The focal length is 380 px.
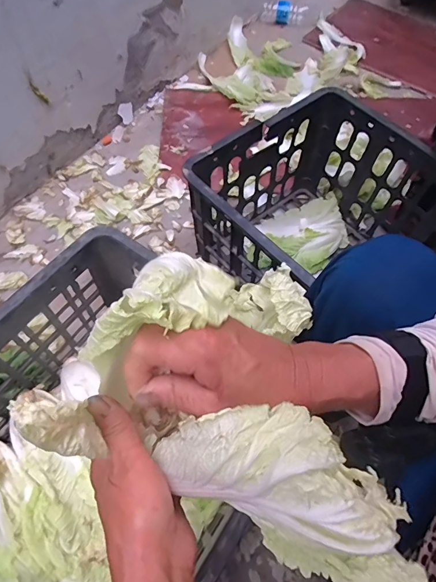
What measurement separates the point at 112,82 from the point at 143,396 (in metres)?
0.976

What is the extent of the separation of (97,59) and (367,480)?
1.022 meters

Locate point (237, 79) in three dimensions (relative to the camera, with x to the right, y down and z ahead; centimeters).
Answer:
(5.8, -63.8, 115.3)

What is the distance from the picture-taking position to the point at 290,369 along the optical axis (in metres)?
0.232

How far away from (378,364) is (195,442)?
12.5cm

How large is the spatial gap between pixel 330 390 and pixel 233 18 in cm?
147.1

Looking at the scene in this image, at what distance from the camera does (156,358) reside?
22.4 cm

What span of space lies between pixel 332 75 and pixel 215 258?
0.822 meters

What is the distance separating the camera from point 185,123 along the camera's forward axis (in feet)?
3.464

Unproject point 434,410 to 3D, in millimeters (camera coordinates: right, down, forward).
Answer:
(142, 79, 251)

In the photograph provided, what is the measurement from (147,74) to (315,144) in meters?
0.549

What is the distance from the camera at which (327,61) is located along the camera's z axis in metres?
1.218

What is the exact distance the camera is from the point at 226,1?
4.382 feet

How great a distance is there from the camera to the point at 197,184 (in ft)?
2.032

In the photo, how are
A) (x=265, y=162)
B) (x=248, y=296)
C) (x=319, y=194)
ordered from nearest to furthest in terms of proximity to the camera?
(x=248, y=296), (x=265, y=162), (x=319, y=194)

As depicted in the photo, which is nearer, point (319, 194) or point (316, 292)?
point (316, 292)

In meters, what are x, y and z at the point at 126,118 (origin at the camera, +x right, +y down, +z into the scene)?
(-0.250, -0.473, 1.041)

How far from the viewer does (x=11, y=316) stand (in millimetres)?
479

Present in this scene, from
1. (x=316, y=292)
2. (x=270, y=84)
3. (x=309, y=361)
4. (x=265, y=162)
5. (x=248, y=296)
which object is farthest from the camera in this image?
(x=270, y=84)

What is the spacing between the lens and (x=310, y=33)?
1.342 metres

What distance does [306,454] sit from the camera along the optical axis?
18.8 cm

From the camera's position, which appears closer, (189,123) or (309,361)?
(309,361)
